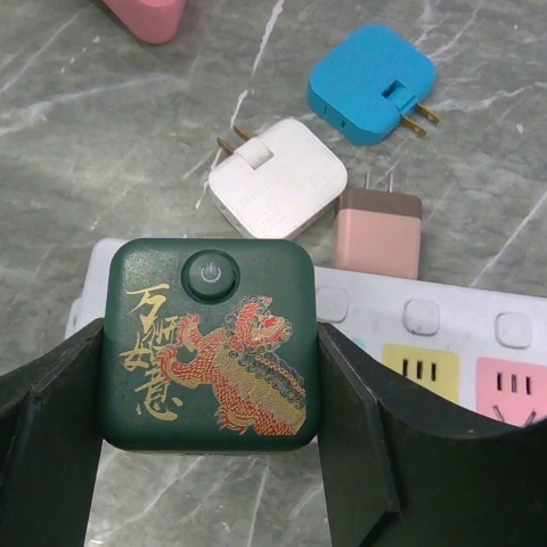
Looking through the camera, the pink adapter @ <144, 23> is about 29.0 centimetres away.
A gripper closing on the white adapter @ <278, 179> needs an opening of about 6.7 centimetres.
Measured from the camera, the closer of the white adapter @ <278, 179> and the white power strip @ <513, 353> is the white power strip.
